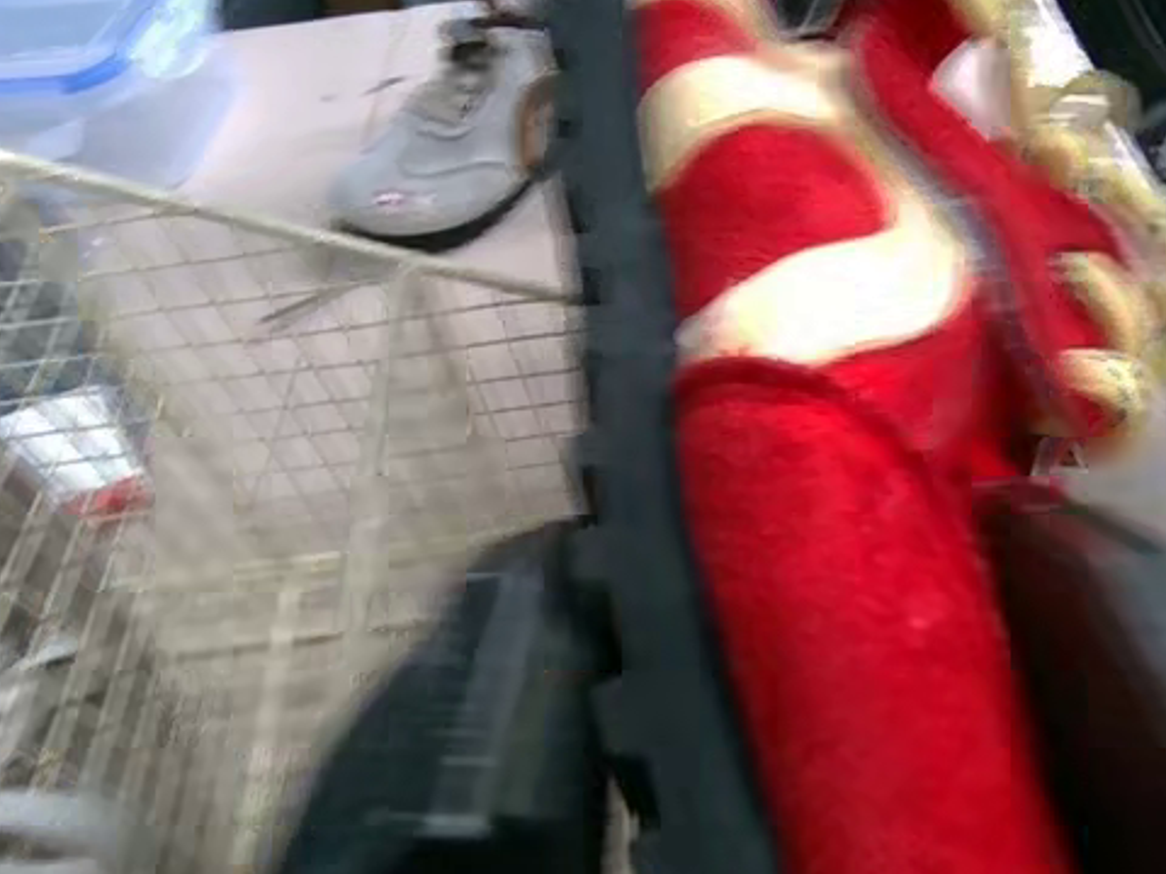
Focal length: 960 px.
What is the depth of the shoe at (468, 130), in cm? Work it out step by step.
Actual span: about 6.5 cm
Endpoints: (417, 94), (538, 179)
Span in pixels = sqrt((538 - 417)^2 + (179 - 94)^2) = 148 px
Distance from the camera = focal length * actual span / span in pixels = 960 * 6.5 / 148 = 42.2 cm
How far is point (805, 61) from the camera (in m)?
0.098
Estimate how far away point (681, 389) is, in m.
0.073
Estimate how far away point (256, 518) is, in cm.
28.6
